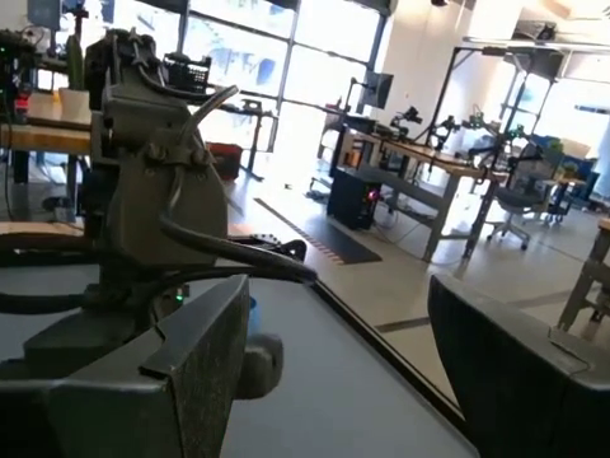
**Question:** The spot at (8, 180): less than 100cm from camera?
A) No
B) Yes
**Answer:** A

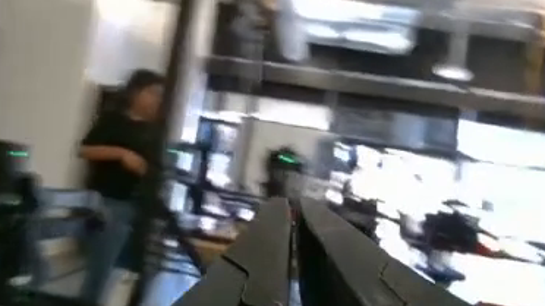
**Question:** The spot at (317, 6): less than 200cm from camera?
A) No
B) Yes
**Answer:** A

